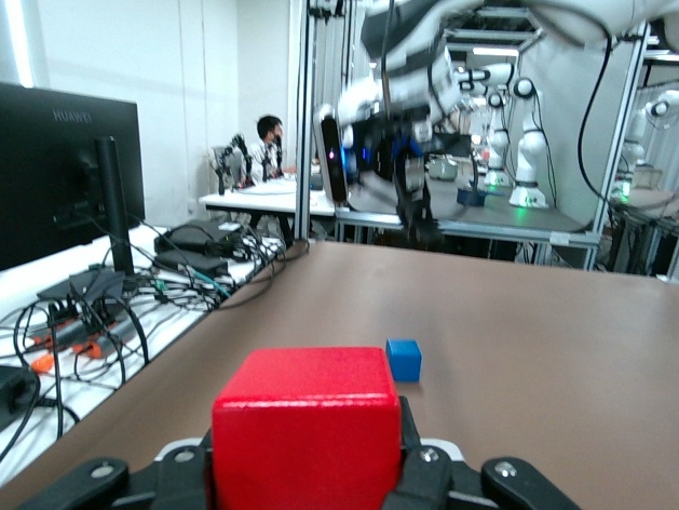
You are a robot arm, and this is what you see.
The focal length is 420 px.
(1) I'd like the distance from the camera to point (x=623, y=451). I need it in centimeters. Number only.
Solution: 53.4
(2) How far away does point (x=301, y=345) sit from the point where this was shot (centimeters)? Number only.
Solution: 76.4
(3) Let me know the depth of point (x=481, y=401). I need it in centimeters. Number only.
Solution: 62.3
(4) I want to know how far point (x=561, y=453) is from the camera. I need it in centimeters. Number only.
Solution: 52.4
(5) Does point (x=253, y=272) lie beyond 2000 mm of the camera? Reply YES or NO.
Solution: NO
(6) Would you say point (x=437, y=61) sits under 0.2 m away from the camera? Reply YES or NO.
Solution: NO
